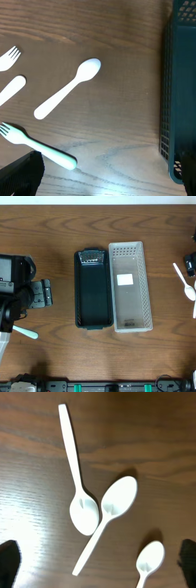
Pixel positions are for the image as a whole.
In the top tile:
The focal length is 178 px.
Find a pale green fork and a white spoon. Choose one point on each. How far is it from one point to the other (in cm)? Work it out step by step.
Pale green fork: pixel (37, 146), depth ~ 32.6 cm
White spoon: pixel (67, 89), depth ~ 33.7 cm
Offset in the image plane ~ 12.0 cm
Depth offset = 33.7 - 32.6 = 1.1 cm
Straight-line distance = sqrt(offset in the image plane**2 + depth offset**2) = sqrt(12.0**2 + 1.1**2) = 12.1 cm
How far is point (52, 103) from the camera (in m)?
0.333
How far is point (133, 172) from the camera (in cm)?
33.8
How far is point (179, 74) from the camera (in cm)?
34.9
